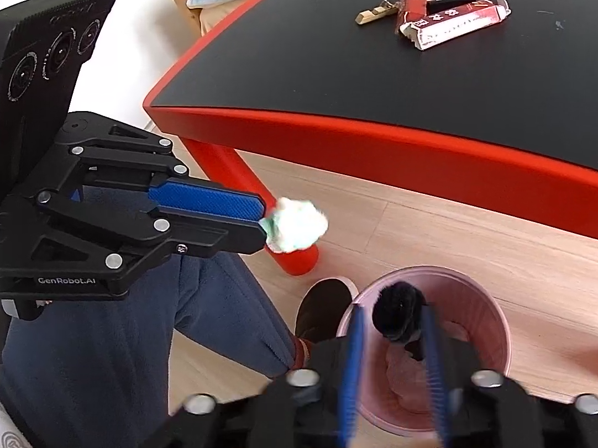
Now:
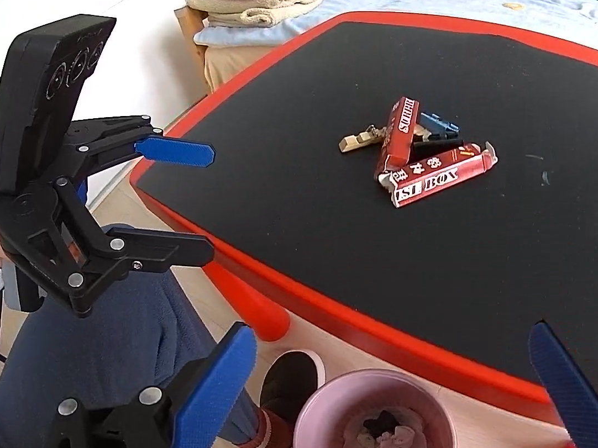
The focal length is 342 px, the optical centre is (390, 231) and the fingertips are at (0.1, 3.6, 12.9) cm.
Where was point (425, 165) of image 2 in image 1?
[443, 14]
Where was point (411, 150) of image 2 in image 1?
[427, 8]
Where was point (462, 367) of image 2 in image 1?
[537, 164]
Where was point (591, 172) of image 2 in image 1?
out of view
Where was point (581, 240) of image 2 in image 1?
out of view
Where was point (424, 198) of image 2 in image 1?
[448, 41]
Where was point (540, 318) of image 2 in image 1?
[587, 118]
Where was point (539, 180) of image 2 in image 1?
[554, 26]
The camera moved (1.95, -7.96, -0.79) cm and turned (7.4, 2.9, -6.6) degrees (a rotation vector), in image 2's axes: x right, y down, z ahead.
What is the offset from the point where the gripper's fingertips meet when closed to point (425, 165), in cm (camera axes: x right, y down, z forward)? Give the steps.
Same point in image 1: (443, 14)
Lens distortion: too large to triangulate
Depth by eye ~ 24.5 cm
Right of the camera = (x - centre x) * depth / focal length = (425 - 390) * 24.5 / 342 = 2.5 cm
Down from the camera = (y - centre y) * depth / focal length = (165 - 231) * 24.5 / 342 = -4.7 cm
From the fingertips = (right, down, depth) - fingertips = (2.5, -4.7, 24.5) - (0.1, 3.6, 12.9) = (2.4, -8.3, 11.6) cm
Would closing now pinch that exact spot? no
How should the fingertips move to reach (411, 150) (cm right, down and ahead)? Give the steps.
Same point in image 1: (427, 8)
Lens distortion: too large to triangulate
Depth by eye ~ 26.1 cm
Right of the camera = (x - centre x) * depth / focal length = (411 - 390) * 26.1 / 342 = 1.6 cm
Down from the camera = (y - centre y) * depth / focal length = (150 - 231) * 26.1 / 342 = -6.2 cm
From the fingertips = (right, down, depth) - fingertips = (1.6, -6.2, 26.1) - (0.1, 3.6, 12.9) = (1.5, -9.8, 13.2) cm
Would closing now pinch that exact spot? no
